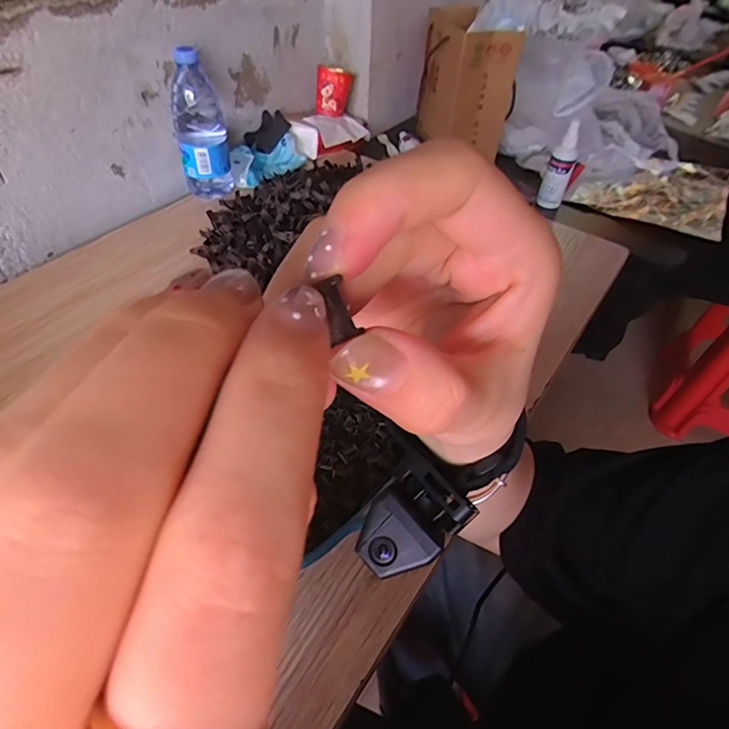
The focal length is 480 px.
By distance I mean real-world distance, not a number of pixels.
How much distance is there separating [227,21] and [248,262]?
1.308 ft

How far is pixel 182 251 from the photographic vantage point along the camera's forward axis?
0.640m

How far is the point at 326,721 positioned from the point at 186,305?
0.333 metres

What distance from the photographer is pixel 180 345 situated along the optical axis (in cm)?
6.3

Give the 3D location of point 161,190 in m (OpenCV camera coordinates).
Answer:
(-0.310, -0.265, 0.733)

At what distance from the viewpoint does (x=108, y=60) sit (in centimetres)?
60.1

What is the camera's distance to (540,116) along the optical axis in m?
0.863

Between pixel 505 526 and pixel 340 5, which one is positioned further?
pixel 340 5

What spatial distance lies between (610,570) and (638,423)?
53.64 inches

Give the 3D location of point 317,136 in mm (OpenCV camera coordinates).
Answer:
(-80, -391, 823)

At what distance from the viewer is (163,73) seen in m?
0.660

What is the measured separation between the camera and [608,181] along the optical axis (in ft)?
2.825

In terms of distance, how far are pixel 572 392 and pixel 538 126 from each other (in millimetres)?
791

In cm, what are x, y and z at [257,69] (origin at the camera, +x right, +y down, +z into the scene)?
(-17.6, -48.5, 78.9)

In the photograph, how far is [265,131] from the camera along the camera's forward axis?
0.825 meters

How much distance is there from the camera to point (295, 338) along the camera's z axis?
69mm

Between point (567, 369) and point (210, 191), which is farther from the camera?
point (567, 369)

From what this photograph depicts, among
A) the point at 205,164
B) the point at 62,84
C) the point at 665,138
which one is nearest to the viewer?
the point at 62,84

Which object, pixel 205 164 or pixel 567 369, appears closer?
pixel 205 164

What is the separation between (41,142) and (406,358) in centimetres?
68.0

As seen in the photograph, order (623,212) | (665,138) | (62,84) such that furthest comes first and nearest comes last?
(665,138)
(623,212)
(62,84)

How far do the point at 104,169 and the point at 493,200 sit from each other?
70.6 cm

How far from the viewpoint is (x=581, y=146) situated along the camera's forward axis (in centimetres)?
85.0
